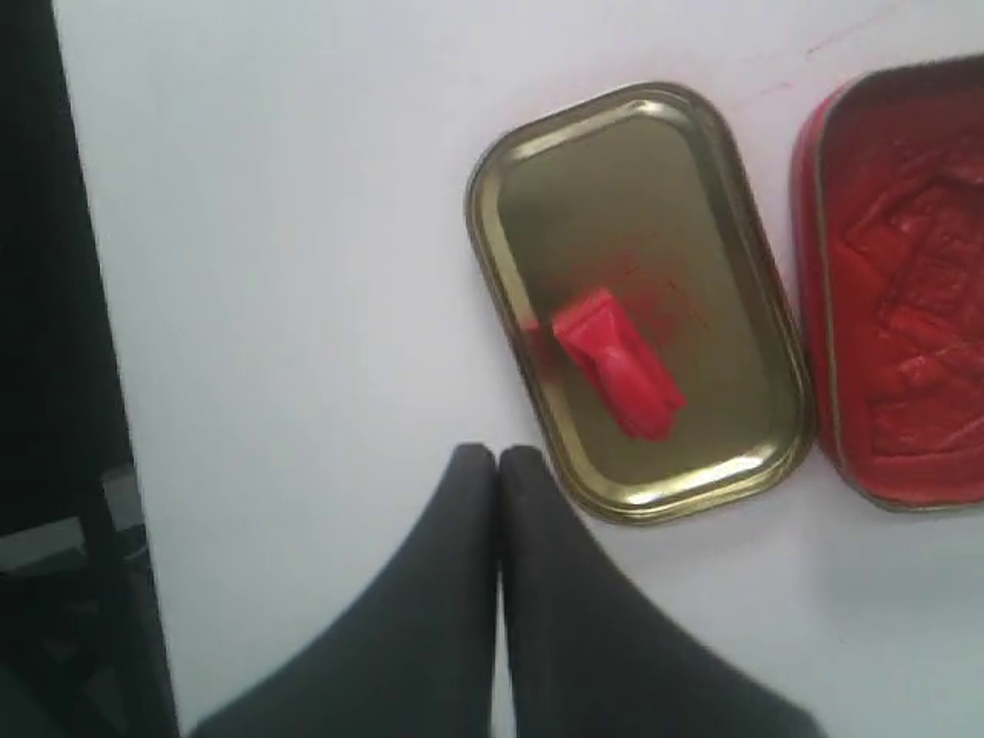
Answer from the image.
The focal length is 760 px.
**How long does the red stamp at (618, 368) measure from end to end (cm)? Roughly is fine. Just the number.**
5

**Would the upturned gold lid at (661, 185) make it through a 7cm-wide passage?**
nope

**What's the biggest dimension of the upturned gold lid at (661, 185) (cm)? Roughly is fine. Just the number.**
14

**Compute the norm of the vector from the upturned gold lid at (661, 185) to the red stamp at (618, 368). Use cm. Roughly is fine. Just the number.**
6

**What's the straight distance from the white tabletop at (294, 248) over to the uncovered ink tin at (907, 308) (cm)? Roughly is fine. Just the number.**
20

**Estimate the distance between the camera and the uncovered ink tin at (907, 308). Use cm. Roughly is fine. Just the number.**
25

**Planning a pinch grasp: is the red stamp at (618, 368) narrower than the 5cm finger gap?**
yep

